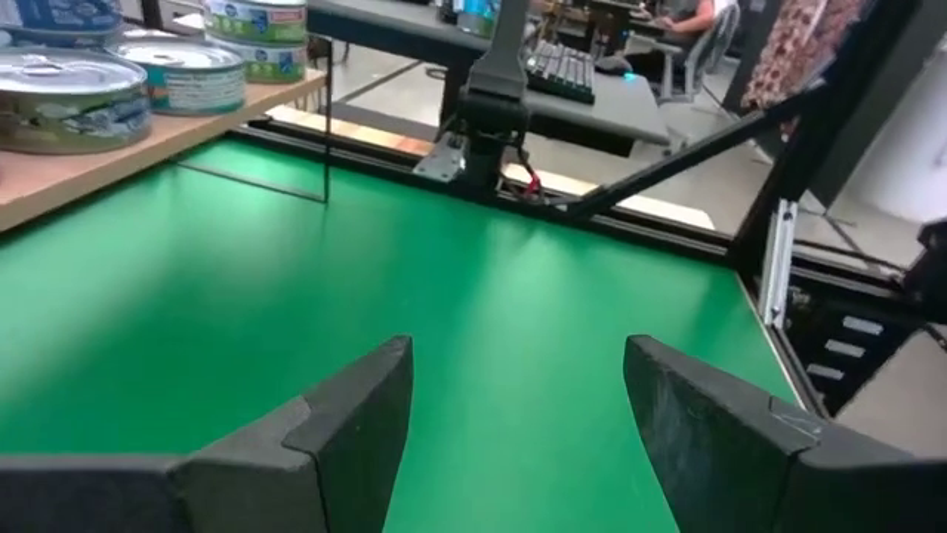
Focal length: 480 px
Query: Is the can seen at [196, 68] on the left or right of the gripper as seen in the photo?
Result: Left.
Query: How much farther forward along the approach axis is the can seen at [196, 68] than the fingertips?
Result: 24.6 cm.
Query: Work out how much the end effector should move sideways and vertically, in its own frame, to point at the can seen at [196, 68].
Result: Left 19.9 cm and up 7.4 cm.
